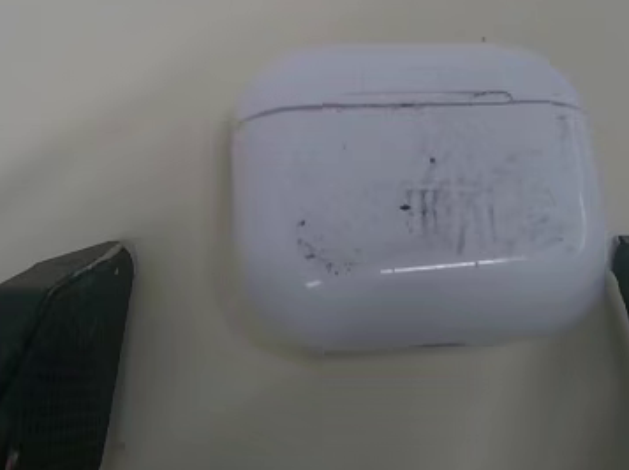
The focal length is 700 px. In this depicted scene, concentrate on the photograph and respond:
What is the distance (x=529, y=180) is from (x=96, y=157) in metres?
0.064

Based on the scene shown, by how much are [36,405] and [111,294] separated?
0.022 meters

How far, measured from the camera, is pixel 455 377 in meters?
0.100

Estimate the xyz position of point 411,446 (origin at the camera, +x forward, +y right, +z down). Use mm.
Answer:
(98, 13, 29)

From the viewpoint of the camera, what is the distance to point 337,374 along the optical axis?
10.0 centimetres

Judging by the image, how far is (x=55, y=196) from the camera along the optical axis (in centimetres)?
10.5

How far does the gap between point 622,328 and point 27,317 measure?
8.2cm

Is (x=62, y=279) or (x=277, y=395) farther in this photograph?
(x=277, y=395)

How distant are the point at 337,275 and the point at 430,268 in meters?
0.011

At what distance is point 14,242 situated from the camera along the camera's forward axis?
0.105 m

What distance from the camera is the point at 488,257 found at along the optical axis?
0.085m

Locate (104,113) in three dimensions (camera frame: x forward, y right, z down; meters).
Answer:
(0.108, -0.033, -0.019)

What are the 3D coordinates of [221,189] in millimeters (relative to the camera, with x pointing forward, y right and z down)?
(108, -15, -7)

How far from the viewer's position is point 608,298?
10.4 centimetres

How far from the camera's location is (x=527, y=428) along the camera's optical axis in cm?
9.9

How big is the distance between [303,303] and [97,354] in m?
0.025

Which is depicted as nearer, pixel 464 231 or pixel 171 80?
pixel 464 231

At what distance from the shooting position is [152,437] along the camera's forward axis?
96 millimetres

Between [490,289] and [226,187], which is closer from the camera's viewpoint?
[490,289]

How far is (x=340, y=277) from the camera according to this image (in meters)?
0.084

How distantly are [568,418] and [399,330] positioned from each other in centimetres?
3.2
